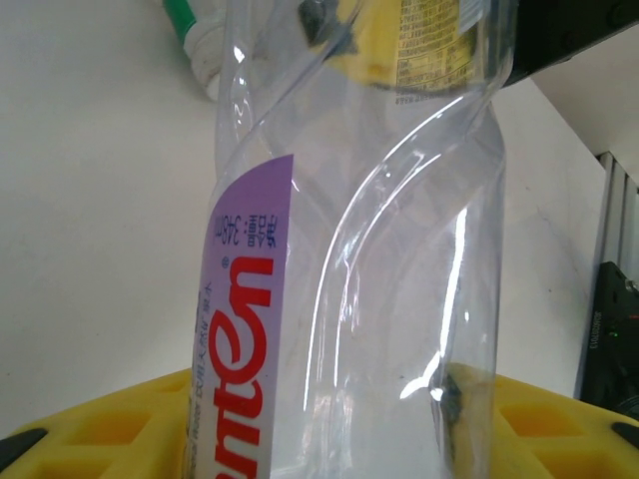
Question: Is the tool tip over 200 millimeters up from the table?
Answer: no

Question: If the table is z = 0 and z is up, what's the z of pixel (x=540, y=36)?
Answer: about 142 millimeters

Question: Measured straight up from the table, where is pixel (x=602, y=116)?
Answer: about 19 millimeters

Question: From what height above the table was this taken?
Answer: about 190 millimeters

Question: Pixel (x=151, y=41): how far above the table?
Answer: about 0 millimeters

